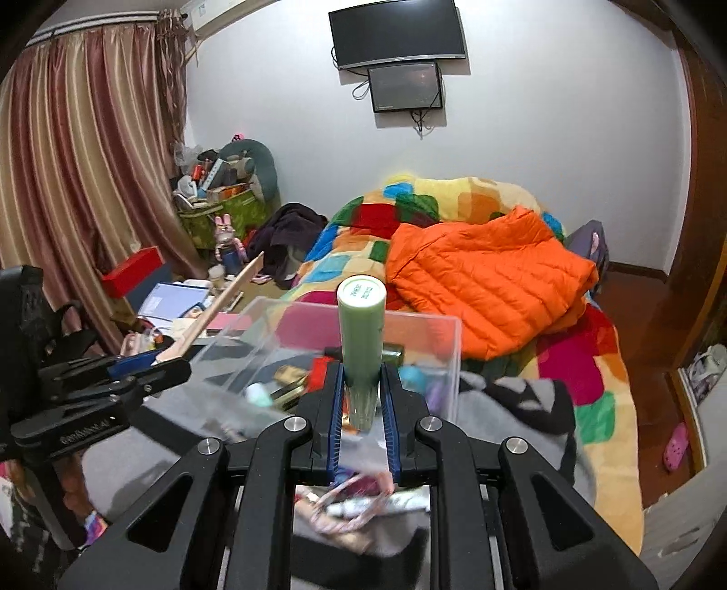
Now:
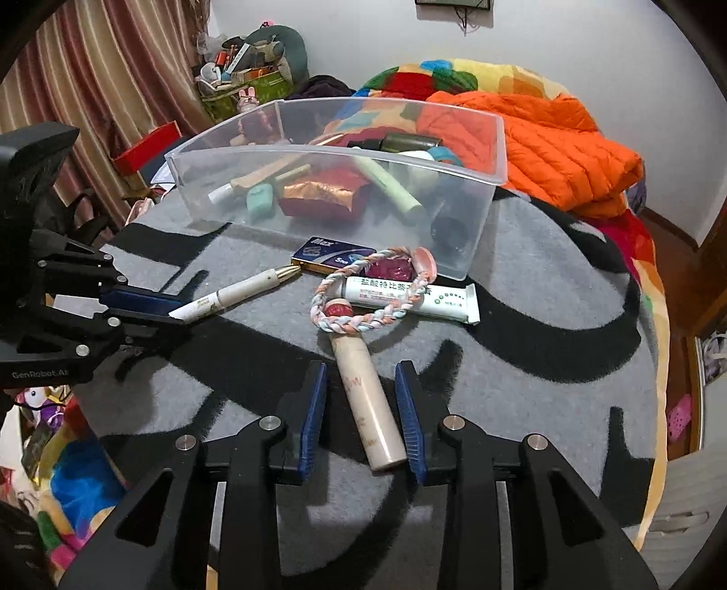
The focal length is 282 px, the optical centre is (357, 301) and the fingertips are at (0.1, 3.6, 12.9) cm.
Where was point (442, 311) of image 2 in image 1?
[402, 509]
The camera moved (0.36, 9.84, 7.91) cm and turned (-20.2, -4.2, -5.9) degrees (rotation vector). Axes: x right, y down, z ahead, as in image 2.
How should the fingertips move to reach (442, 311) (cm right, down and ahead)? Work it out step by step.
In image 1: (402, 509)
Lens distortion: too large to triangulate
Depth by eye ≈ 14.2 cm
Right of the camera = (x − centre x) × depth / focal length = (442 − 357) × 14.2 / 282 = 4.3 cm
Down from the camera = (y − centre y) × depth / focal length = (311 − 301) × 14.2 / 282 = 0.5 cm
From the fingertips = (right, down, depth) − fingertips = (4.3, 0.5, 14.2) − (0.1, 3.6, 12.9) = (4.2, -3.1, 1.3) cm
Would the fingertips close on that exact spot? no
